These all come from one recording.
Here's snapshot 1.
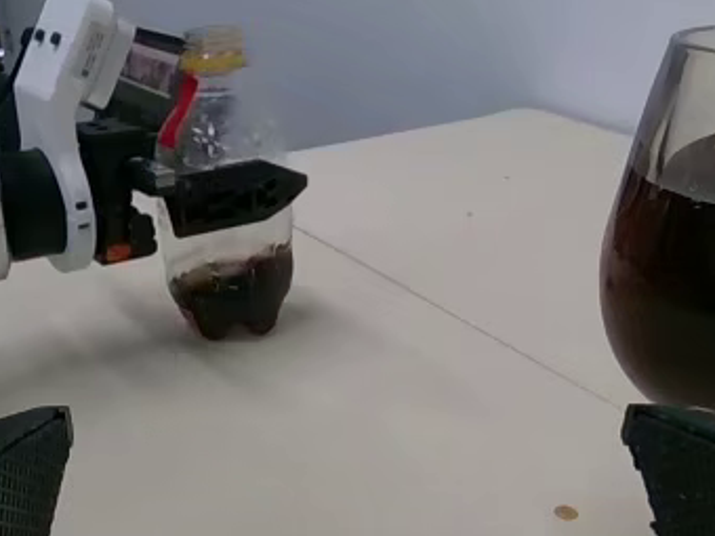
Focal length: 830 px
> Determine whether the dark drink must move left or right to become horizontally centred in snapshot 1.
right
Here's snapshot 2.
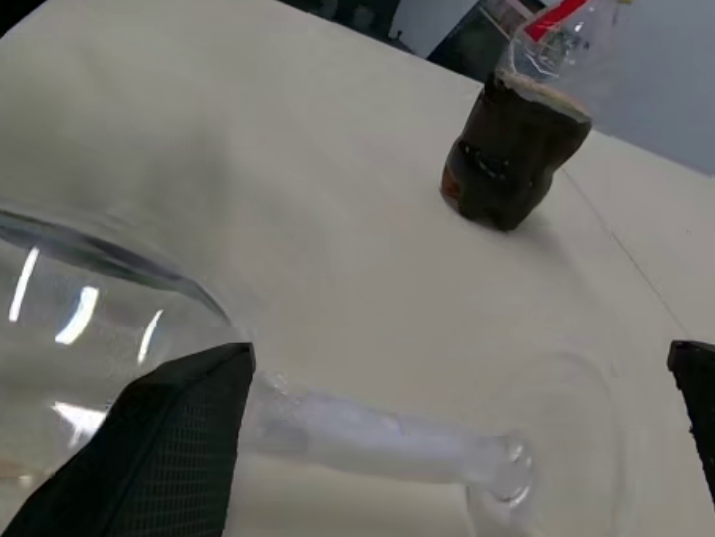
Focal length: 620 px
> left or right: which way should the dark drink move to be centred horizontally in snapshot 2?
left
